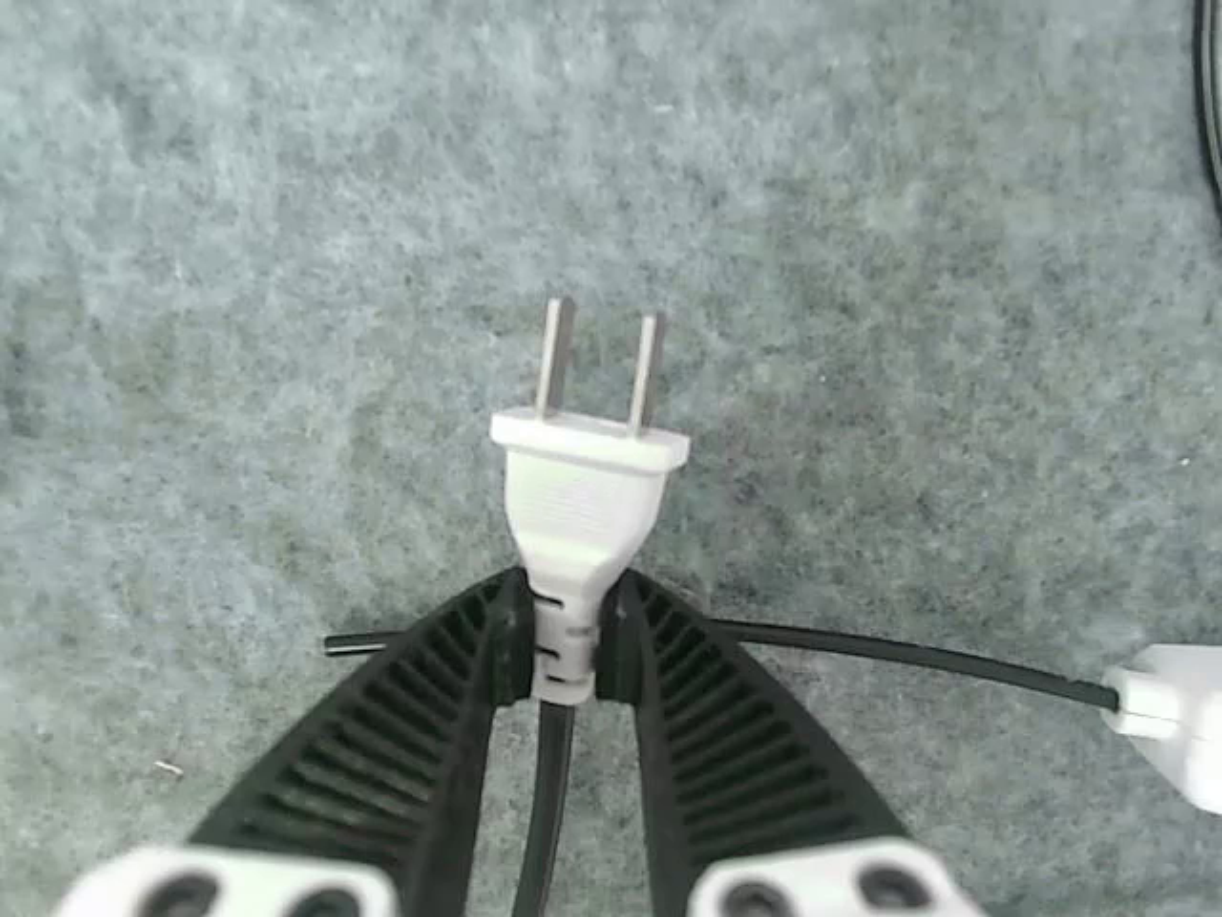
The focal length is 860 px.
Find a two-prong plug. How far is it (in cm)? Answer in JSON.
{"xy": [583, 480], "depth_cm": 11.1}
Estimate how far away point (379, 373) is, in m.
0.14
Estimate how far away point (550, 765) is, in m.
0.13
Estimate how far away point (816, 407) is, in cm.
14.1
